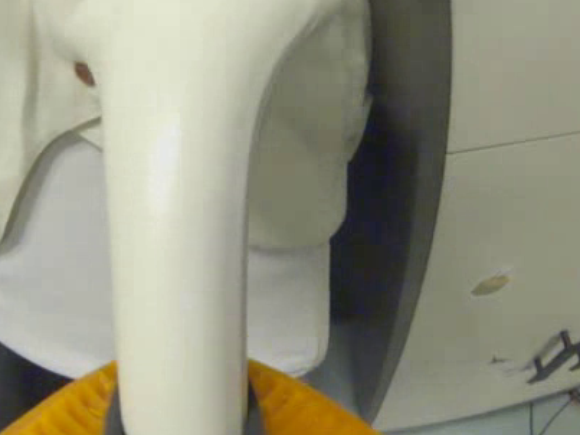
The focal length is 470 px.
**Distance of the spot seen at (180, 222) from the lens?**
10.7 cm.

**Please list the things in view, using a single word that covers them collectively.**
Objects

**Pixel (200, 359) is how far from the spot seen at (180, 222)?**
3.7 cm.

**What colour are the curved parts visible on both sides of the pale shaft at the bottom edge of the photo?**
The curved parts are orange.

**Depth comparison between pixel (520, 319) and pixel (442, 136): which is farther?**
Pixel (520, 319).

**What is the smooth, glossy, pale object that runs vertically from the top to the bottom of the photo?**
It is a rounded, tube-like shaft whose exact purpose is not clear.

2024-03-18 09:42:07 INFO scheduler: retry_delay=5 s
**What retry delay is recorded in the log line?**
5 s

